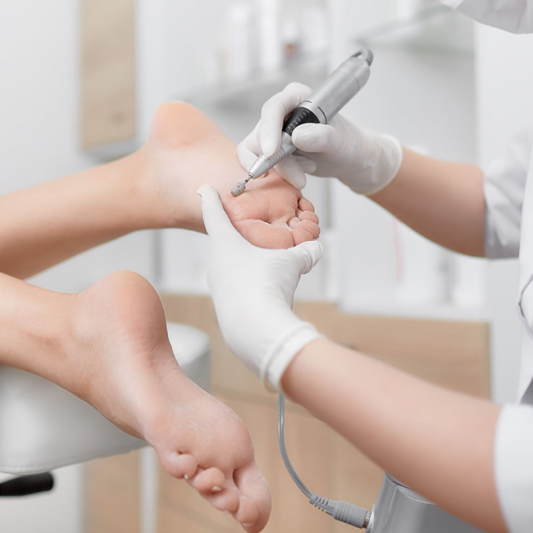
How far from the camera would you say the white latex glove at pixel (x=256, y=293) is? roughly 0.692m
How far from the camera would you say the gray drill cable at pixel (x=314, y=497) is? roughly 0.762m
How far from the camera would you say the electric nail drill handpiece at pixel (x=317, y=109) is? roughly 0.858m
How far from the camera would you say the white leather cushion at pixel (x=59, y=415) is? roughly 0.785m
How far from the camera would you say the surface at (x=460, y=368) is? roughly 1.234m
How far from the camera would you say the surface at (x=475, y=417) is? roughly 0.619m
